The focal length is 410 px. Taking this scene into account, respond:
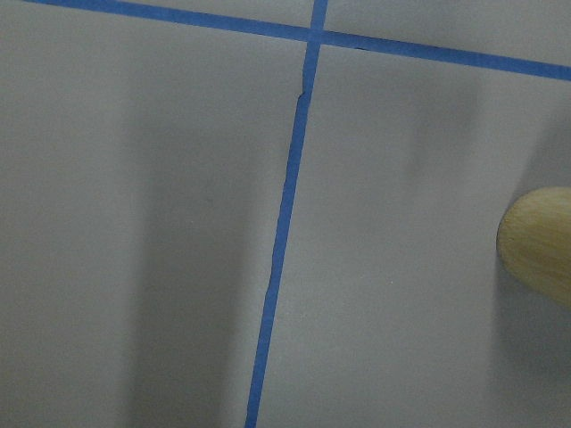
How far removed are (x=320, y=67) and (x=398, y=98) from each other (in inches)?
2.52

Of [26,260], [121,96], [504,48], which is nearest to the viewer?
[504,48]

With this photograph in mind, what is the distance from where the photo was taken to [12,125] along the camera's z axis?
33.9 centimetres

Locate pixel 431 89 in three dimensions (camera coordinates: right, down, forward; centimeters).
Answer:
(11.0, -9.3, 31.3)

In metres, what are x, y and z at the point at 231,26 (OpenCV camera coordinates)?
(-0.042, -0.144, 0.318)

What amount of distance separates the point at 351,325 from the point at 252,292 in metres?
0.085

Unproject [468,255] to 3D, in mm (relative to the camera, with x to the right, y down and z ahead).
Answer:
(144, 34, 326)

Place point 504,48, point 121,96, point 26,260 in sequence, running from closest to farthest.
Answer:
point 504,48 → point 121,96 → point 26,260

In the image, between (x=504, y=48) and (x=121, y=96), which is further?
(x=121, y=96)

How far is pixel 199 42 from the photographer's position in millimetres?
321

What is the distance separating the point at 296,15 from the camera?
31.3 cm

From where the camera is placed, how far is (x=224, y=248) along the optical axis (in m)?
0.339

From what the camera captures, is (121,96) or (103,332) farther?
(103,332)

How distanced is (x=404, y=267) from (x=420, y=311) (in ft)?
0.127

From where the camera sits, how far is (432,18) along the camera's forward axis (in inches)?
12.07

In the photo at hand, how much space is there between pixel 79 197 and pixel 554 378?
1.364 ft

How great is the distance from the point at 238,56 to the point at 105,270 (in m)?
0.208

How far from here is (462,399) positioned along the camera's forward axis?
340mm

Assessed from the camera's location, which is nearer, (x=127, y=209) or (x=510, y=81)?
(x=510, y=81)

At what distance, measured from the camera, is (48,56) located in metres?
0.330

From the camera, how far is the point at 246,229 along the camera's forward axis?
13.23 inches

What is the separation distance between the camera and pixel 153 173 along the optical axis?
1.101ft

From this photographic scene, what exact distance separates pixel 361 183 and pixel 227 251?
122mm
